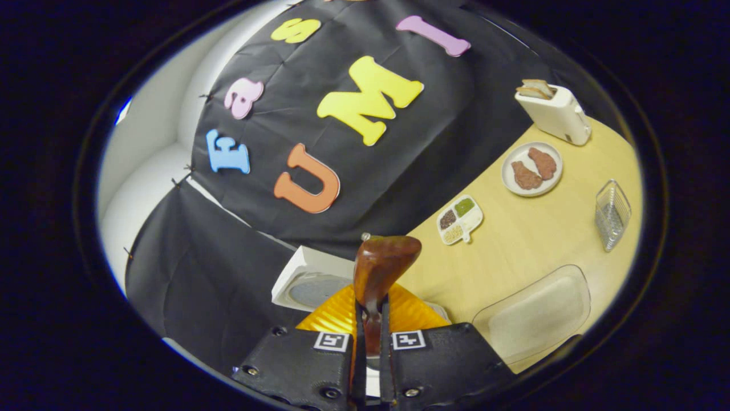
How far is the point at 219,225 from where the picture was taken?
79.0 cm
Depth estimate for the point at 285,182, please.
79.4 cm
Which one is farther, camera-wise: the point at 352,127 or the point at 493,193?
the point at 352,127
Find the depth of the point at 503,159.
49.6 cm
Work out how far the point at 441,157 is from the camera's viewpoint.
65.5 cm
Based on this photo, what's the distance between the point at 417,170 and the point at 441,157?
11.8 cm
